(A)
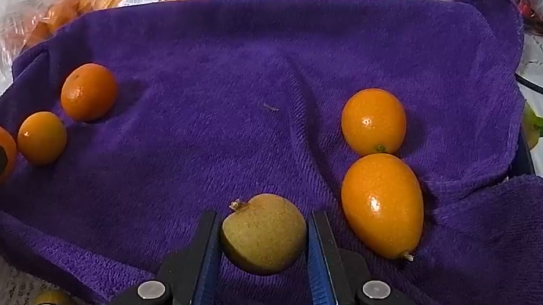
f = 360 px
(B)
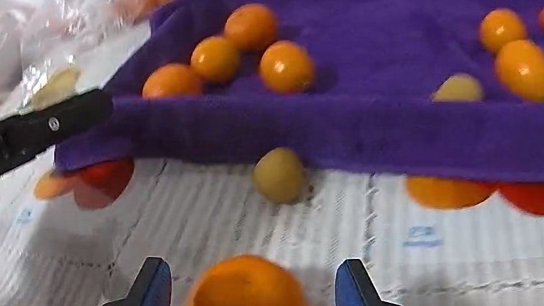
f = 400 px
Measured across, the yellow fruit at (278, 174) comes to 0.026 metres.
